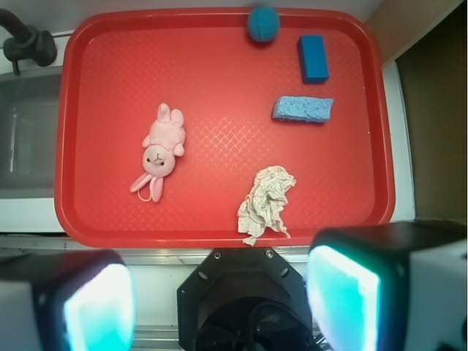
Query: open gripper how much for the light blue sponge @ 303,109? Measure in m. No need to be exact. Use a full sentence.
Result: The light blue sponge @ 303,109 has a width of 0.03 m.
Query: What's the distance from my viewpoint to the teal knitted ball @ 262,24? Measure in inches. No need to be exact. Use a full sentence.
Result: Relative to the camera, the teal knitted ball @ 262,24 sits at a depth of 11 in.
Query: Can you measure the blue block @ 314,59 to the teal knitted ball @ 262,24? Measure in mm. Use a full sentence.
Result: distance from the blue block @ 314,59 to the teal knitted ball @ 262,24 is roughly 77 mm
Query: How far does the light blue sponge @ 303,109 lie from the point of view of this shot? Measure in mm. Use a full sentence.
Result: The distance between the lens and the light blue sponge @ 303,109 is 284 mm.
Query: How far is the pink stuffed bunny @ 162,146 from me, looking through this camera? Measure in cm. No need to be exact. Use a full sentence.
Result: The pink stuffed bunny @ 162,146 is at a depth of 28 cm.
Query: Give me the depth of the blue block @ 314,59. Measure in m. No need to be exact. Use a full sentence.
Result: The blue block @ 314,59 has a depth from the camera of 0.30 m.
